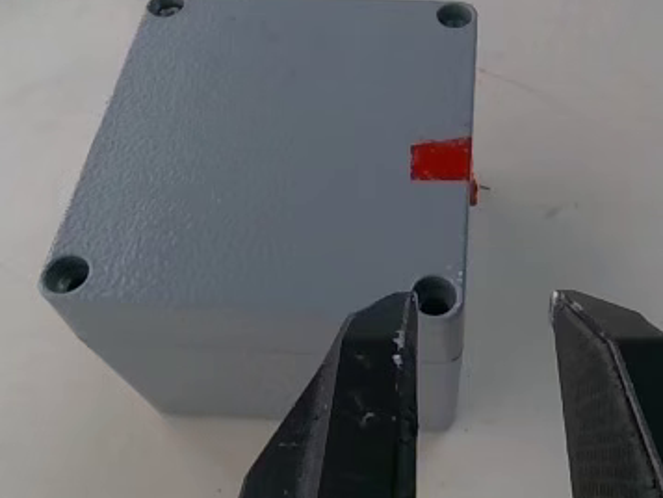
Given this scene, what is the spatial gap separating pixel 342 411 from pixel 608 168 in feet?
0.523

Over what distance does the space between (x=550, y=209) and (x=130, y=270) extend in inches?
4.65

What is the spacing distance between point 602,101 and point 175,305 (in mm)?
152

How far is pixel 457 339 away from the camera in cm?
13.0

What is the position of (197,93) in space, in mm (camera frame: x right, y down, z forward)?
(-27, -32, 153)

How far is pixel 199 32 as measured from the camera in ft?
0.528

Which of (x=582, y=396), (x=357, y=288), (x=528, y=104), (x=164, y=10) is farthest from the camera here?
(x=528, y=104)

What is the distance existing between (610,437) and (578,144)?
0.513 feet

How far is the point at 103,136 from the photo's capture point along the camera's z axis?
147 mm

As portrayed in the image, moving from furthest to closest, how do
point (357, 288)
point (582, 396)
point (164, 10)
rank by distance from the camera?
point (164, 10) > point (357, 288) > point (582, 396)

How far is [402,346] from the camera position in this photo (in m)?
0.080

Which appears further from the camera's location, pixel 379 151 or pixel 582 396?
pixel 379 151

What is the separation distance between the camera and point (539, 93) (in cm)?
22.2

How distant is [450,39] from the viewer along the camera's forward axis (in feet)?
0.502

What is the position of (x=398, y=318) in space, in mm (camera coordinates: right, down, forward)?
(8, 8, 87)

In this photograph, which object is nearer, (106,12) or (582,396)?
(582,396)

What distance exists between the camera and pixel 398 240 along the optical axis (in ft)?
0.427

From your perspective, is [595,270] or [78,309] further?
[595,270]

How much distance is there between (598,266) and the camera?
7.39 inches

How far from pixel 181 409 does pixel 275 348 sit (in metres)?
0.049

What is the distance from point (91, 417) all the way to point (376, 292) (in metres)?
0.092

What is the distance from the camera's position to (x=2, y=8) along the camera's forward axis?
26.4cm

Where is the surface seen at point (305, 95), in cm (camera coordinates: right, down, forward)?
(-0.5, -3.1, 15.1)
